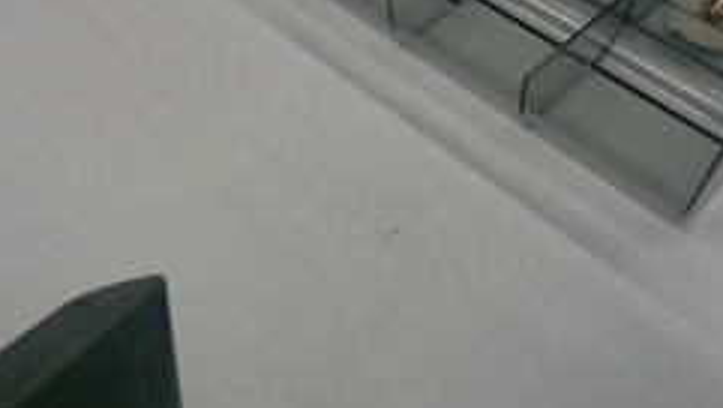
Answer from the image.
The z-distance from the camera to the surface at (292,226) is 21 cm.
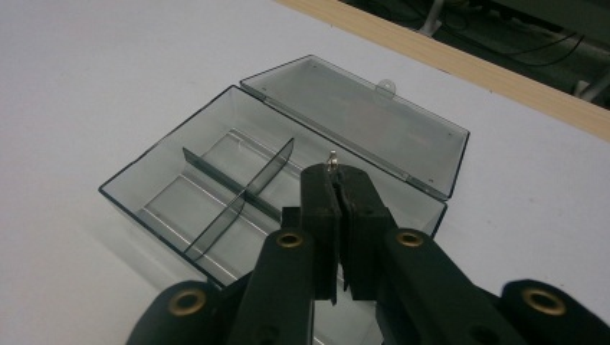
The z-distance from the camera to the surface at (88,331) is 18 cm.
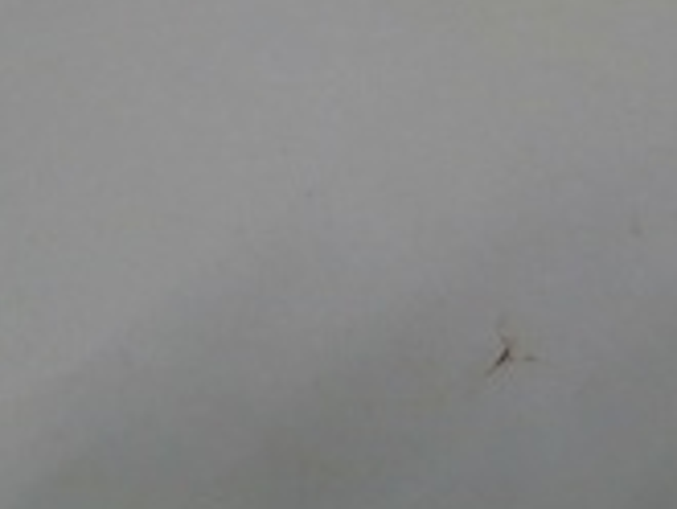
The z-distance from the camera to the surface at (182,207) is 20 cm.
